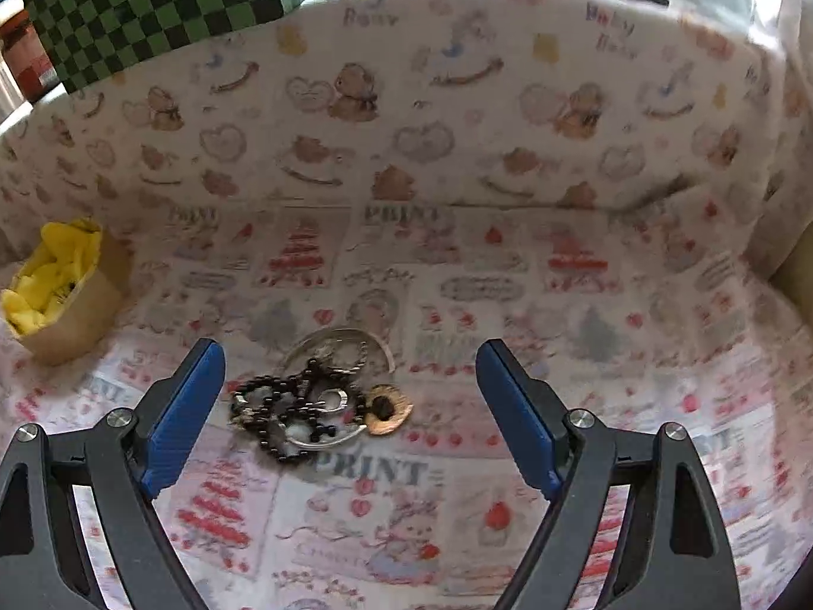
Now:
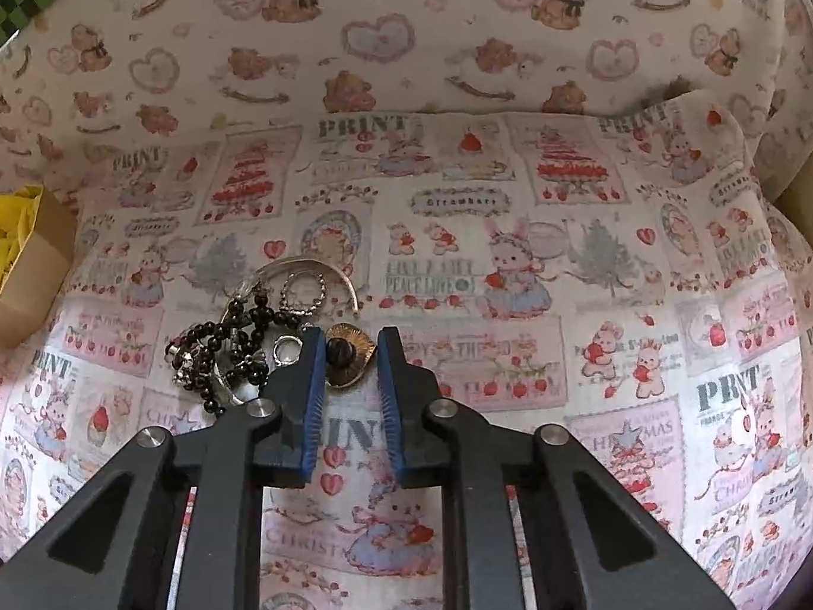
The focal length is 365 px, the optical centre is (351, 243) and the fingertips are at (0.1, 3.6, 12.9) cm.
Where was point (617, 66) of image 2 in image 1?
[625, 168]
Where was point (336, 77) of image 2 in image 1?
[384, 170]
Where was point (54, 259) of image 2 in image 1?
[109, 293]
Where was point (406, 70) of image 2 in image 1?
[444, 169]
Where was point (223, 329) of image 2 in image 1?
[286, 384]
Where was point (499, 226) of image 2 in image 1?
[511, 311]
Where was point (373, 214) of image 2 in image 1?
[409, 295]
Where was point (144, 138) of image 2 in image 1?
[202, 197]
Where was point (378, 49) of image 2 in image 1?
[422, 150]
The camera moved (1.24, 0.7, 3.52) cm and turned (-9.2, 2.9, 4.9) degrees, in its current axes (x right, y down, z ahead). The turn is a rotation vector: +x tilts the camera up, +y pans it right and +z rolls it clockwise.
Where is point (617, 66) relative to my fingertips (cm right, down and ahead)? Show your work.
Same point in image 1: (625, 168)
Lens distortion: too large to triangulate
Depth by eye: about 14.8 cm
Right of the camera: about 15.1 cm
Down from the camera: about -10.1 cm
From the fingertips = (right, down, depth) - fingertips = (15.1, -10.1, 14.8) - (0.1, 3.6, 12.9) = (15.0, -13.7, 1.9) cm
Would the fingertips close on that exact spot? no
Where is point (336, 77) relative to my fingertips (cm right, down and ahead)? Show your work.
Same point in image 1: (384, 170)
Lens distortion: too large to triangulate
Depth by eye: about 18.6 cm
Right of the camera: about -0.8 cm
Down from the camera: about -9.1 cm
From the fingertips = (right, down, depth) - fingertips = (-0.8, -9.1, 18.6) - (0.1, 3.6, 12.9) = (-0.9, -12.7, 5.7) cm
Would the fingertips close on that exact spot? no
